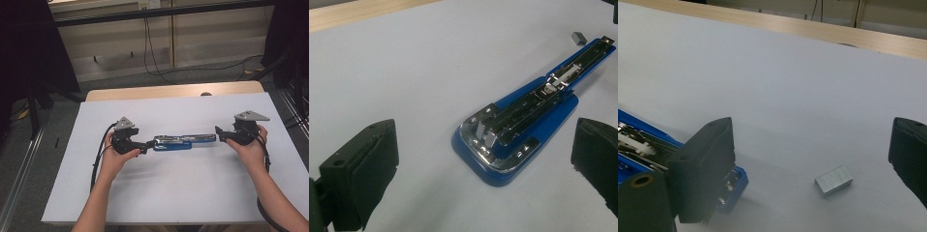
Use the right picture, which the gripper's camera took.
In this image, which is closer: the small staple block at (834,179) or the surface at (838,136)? The small staple block at (834,179).
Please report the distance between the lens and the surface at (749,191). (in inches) 5.9 in.
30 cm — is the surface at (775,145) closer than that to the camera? Yep.
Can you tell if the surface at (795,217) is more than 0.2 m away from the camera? Nope.
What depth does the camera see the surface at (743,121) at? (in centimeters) About 19.6 cm.
